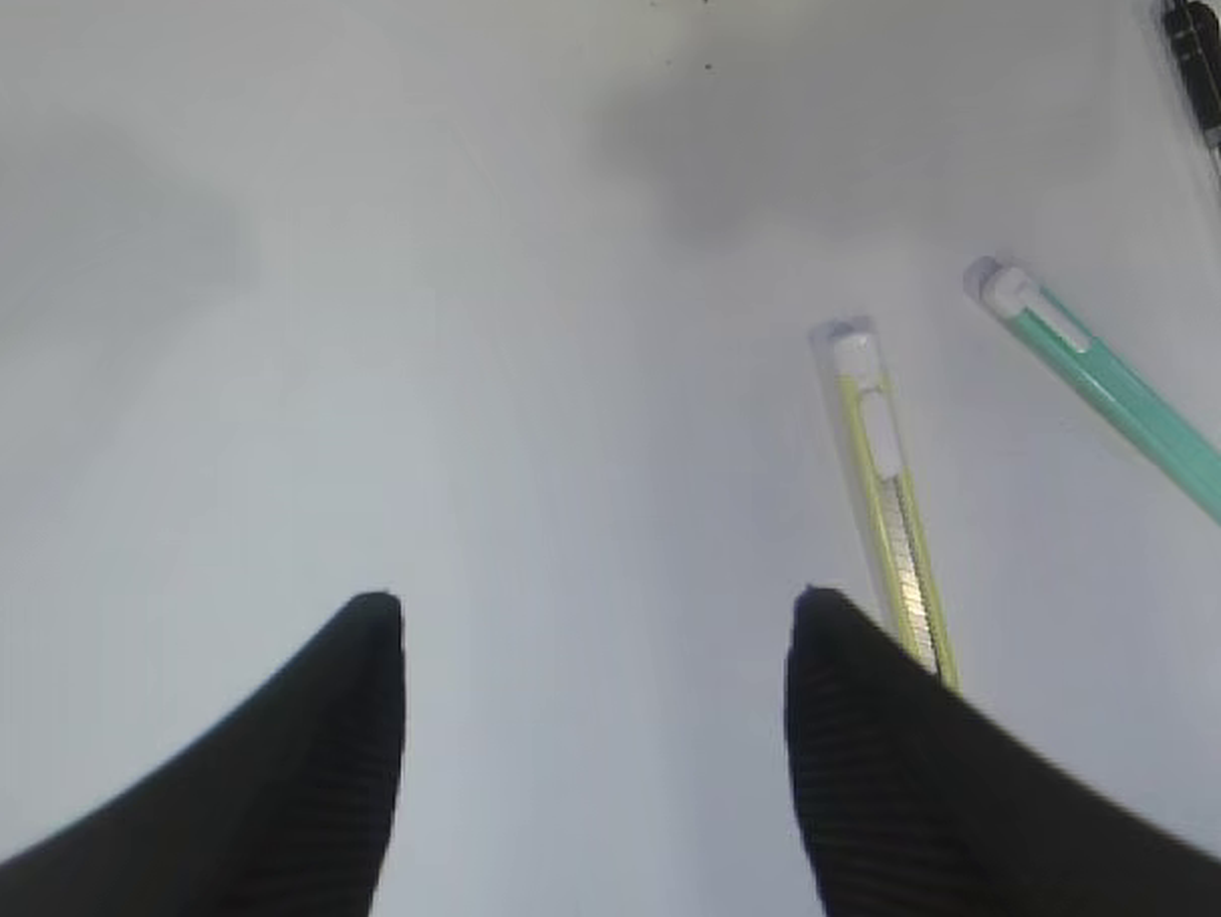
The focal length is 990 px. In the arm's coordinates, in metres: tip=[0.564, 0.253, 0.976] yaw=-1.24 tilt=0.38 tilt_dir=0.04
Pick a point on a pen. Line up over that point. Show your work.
Pen: pixel (1195, 41)
Where the gripper would land: (516, 494)
Offset right in the picture ≈ 0.227 m
Offset up in the picture ≈ 0.153 m
Picture right, in the arm's axes = (cos(yaw), sin(yaw)) = (cos(-1.24), sin(-1.24)) = (0.325, -0.946)
Picture up, in the arm's axes = (-sin(yaw), cos(yaw)) = (0.946, 0.325)
Move = offset right · picture right + offset up · picture up = 0.227 · (0.325, -0.946) + 0.153 · (0.946, 0.325) = (0.219, -0.165) m
Target = tip + move = (0.564, 0.253) + (0.219, -0.165) = (0.783, 0.088) m
Length of the move = √(0.219² + (-0.165)²) = 0.274 m
Already lined up (within 0.02 m)? 0.274 ≥ 0.02, so no
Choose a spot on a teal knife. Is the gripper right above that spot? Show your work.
Teal knife: pixel (1111, 381)
Where the gripper would land: (516, 494)
Offset right in the picture ≈ 0.197 m
Offset up in the picture ≈ 0.038 m
Picture right, in the arm's axes = (cos(yaw), sin(yaw)) = (cos(-1.24), sin(-1.24)) = (0.325, -0.946)
Picture up, in the arm's axes = (-sin(yaw), cos(yaw)) = (0.946, 0.325)
Move = offset right · picture right + offset up · picture up = 0.197 · (0.325, -0.946) + 0.038 · (0.946, 0.325) = (0.100, -0.174) m
Target = tip + move = (0.564, 0.253) + (0.100, -0.174) = (0.664, 0.079) m
Length of the move = √(0.100² + (-0.174)²) = 0.201 m
Lined up (within 0.02 m)? 0.201 ≥ 0.02, so no
